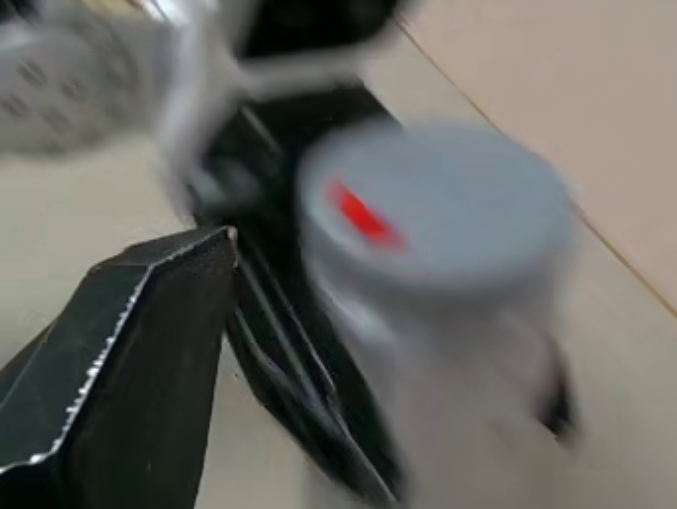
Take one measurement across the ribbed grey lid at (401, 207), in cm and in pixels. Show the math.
True span ≈ 4.7 cm
Edge pixels: (301, 205), (570, 212)
Span in pixels = √((570 − 301)² + (212 − 205)²) = 269 px
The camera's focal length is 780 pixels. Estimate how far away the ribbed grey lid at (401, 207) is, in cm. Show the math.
Depth = focal length × true span ÷ span in pixels = 780 × 4.7 ÷ 269 = 13.6 cm
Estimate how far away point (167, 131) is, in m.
0.205
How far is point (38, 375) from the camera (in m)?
0.064
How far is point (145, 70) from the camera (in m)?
0.235
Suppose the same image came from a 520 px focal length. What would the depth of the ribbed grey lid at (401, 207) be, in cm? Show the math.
Depth = focal length × true span ÷ span in pixels = 520 × 4.7 ÷ 269 = 9.1 cm
